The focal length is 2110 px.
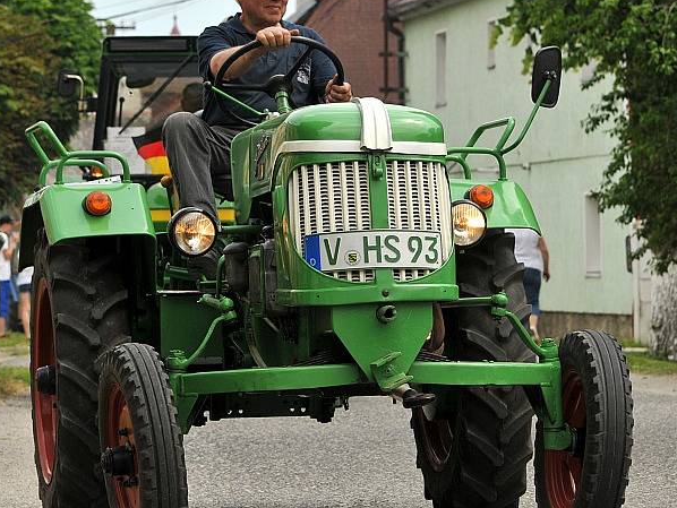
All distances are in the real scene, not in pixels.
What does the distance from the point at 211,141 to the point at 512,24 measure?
1893 centimetres

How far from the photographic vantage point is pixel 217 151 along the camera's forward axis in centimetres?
896

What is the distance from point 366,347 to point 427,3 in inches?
1718

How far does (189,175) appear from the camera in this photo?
8600mm

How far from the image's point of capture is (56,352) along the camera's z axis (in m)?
8.92

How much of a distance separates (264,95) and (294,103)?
0.14 meters

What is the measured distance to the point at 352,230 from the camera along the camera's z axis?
763 cm

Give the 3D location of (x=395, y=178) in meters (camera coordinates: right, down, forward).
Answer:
(0.21, -0.28, 7.70)

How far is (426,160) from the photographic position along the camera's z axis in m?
7.79

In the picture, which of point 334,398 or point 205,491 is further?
point 205,491

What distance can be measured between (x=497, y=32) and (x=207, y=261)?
20621mm

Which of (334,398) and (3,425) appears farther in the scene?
(3,425)

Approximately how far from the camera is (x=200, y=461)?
12.3 metres

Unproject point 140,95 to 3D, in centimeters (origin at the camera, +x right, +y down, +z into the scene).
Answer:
(-162, -130, 1729)

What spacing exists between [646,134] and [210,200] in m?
15.9

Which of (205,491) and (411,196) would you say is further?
(205,491)

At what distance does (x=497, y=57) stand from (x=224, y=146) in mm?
38049

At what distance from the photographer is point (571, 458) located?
26.6 feet

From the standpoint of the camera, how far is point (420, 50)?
5287 cm

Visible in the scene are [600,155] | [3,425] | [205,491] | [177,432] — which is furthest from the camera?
[600,155]

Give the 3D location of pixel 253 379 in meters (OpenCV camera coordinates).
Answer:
(-0.31, 0.46, 7.65)

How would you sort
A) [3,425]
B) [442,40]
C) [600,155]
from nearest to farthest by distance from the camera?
[3,425]
[600,155]
[442,40]

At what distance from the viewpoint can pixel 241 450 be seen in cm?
1281
